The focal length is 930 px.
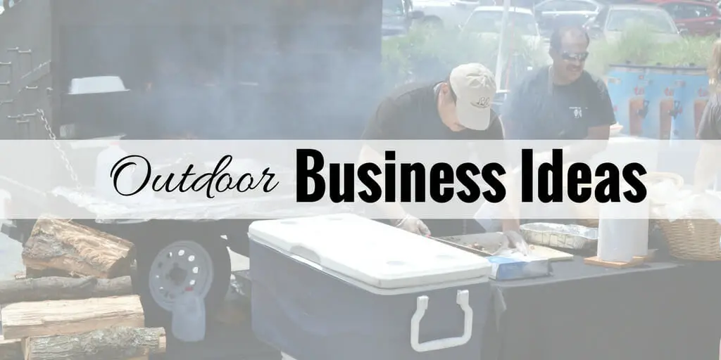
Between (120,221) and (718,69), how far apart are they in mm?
3544

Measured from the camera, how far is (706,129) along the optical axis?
17.2 ft

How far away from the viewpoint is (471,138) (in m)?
4.13

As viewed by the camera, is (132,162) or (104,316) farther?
(132,162)

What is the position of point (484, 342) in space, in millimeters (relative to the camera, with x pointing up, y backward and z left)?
(-565, -3232, -430)

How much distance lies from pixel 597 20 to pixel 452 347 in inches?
588

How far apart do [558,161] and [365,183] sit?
1102 mm

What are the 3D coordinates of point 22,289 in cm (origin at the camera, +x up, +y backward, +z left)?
(-55, -467, 170)

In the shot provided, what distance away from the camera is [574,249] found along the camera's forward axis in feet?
12.4

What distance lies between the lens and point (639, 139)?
9672 millimetres

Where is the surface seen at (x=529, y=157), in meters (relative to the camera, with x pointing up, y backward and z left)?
(0.11, -4.58, -0.83)

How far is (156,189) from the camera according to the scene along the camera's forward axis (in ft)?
17.1

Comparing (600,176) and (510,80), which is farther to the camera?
(510,80)

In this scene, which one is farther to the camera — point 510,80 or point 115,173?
point 510,80

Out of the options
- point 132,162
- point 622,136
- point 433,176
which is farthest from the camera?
point 622,136

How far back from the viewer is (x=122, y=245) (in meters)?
4.96

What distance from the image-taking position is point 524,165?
177 inches

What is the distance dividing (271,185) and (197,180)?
432 millimetres

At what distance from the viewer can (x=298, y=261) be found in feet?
10.2

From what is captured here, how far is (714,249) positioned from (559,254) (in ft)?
2.07

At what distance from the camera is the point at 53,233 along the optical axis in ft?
16.3

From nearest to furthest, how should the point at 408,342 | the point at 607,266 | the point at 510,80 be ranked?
the point at 408,342 → the point at 607,266 → the point at 510,80

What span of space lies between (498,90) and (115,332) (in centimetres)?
709
